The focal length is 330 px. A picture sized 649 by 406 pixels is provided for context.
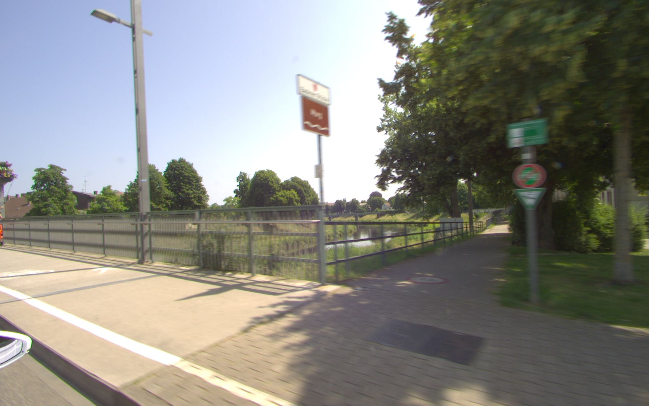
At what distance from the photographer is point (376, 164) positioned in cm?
1672

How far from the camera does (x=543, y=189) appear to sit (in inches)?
163

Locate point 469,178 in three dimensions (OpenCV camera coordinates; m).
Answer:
(5.60, -1.13, 12.85)

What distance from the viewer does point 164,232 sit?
8.18 metres

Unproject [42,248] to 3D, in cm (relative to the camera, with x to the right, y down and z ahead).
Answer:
(-1166, 155, 1368)

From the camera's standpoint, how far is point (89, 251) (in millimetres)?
10924

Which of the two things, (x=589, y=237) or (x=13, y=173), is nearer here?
(x=589, y=237)

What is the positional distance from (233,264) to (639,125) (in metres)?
8.45

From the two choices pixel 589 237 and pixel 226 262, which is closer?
pixel 226 262

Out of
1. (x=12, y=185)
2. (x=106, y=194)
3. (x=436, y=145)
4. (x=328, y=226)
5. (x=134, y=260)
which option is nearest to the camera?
(x=328, y=226)

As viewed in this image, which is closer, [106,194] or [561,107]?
[561,107]

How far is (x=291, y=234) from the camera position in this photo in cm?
580

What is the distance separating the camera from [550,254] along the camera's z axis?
11.2 metres

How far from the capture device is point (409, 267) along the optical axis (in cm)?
764

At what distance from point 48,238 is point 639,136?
61.2 ft

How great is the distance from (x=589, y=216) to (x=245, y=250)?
1941 centimetres

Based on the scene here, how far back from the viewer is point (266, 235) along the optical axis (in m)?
6.15

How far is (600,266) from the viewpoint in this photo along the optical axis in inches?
316

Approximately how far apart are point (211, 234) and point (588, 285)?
23.7 ft

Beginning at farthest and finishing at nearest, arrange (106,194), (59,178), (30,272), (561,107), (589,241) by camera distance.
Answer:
(106,194) > (59,178) > (589,241) > (30,272) > (561,107)

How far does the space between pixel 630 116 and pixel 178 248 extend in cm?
913

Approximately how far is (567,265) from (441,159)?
20.8 feet

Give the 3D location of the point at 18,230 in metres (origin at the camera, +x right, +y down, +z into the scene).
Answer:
(-14.53, 0.98, 15.72)
